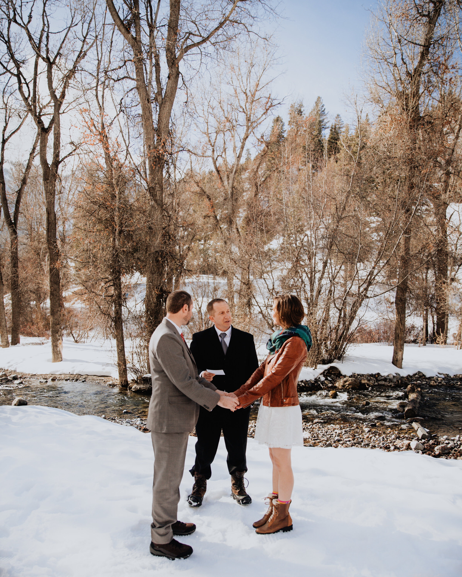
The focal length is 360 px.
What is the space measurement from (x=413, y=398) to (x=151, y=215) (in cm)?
833

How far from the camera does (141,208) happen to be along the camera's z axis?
35.1 ft

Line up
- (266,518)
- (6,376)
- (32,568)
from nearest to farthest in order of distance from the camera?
(32,568)
(266,518)
(6,376)

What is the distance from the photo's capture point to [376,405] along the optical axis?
8633 millimetres

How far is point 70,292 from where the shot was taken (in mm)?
14617

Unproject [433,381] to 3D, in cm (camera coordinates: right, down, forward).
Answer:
(600, 277, 1060)

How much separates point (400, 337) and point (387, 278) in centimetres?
214

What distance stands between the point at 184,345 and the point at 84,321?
13.9 metres

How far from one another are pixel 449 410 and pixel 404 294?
4804mm

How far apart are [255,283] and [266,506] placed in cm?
1482

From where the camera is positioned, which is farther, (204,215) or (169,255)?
(204,215)

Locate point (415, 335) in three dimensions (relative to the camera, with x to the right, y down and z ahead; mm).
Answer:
(10526, 2672, 20422)

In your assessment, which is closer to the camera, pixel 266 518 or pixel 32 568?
pixel 32 568

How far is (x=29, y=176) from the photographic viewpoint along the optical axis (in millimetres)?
20125

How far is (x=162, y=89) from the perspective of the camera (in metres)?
10.1

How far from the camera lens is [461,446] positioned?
6.04 metres

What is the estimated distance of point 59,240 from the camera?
1358 cm

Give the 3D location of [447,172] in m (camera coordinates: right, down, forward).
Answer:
(8.57, -4.58, 14.15)

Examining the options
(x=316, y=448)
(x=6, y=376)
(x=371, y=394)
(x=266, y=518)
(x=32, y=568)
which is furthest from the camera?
(x=6, y=376)

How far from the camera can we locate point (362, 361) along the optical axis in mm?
12125

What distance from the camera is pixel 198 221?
61.6 feet

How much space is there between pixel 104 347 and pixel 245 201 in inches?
414

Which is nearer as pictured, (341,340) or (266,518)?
(266,518)
